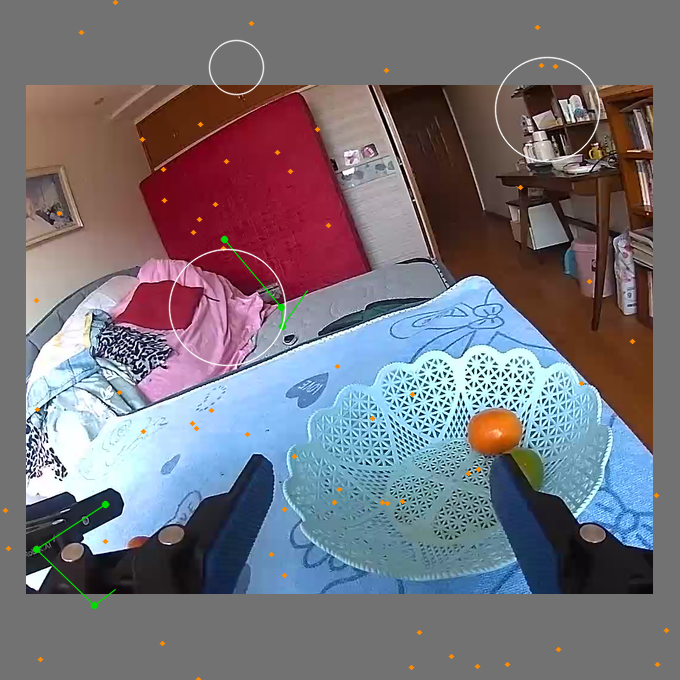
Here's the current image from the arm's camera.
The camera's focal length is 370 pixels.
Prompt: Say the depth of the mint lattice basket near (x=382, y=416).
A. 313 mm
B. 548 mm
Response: A

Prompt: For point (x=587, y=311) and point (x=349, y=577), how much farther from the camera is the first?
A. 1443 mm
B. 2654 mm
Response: A

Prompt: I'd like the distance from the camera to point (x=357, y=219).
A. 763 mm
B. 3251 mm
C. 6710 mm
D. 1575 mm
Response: B

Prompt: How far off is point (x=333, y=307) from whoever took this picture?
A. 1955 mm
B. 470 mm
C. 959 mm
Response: A

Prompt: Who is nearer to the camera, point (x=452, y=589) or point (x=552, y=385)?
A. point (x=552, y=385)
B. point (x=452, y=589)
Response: B

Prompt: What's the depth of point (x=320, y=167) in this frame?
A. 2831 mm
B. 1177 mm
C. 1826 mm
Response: A

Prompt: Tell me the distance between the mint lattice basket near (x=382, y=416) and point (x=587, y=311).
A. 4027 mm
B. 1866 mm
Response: B

